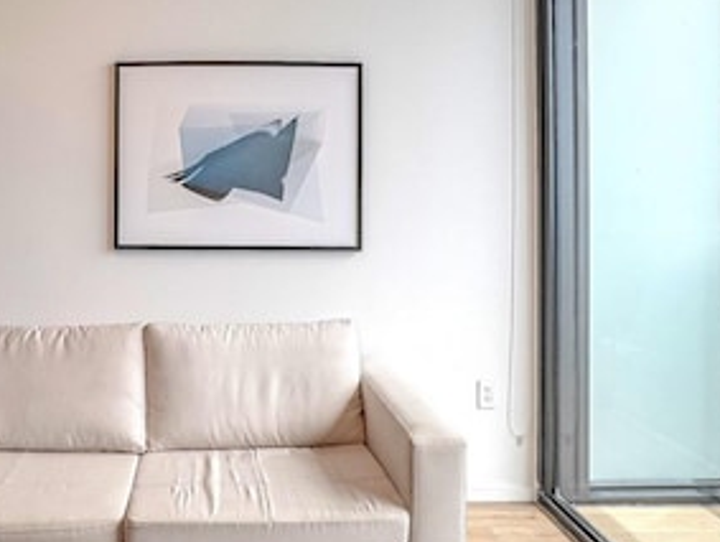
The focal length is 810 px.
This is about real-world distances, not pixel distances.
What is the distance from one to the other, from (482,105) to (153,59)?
4.36ft

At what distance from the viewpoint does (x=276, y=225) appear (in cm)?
320

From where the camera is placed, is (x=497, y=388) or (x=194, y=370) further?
(x=497, y=388)

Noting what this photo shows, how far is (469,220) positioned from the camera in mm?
3371

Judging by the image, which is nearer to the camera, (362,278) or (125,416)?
(125,416)

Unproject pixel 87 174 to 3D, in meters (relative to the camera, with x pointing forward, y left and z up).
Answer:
(3.06, 1.08, 0.38)

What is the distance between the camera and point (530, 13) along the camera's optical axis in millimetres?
3320

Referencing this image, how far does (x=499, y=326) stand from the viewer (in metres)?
3.43

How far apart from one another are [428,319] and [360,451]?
2.44ft

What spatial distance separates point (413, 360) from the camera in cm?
338

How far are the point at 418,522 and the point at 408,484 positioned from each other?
10 cm

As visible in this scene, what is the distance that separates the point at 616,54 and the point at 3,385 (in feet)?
7.94

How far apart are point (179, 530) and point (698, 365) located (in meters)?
1.58

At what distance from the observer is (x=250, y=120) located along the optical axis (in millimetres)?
3125

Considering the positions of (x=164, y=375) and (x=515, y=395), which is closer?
(x=164, y=375)

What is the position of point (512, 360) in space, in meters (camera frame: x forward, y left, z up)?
(3.46, -0.58, -0.34)

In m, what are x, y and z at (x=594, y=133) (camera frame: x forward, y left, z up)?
(3.14, -0.84, 0.52)

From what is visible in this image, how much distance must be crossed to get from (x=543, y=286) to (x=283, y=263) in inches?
40.8

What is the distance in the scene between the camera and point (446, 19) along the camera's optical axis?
327 cm

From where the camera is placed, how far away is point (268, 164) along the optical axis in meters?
3.16

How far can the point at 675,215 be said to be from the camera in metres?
2.71
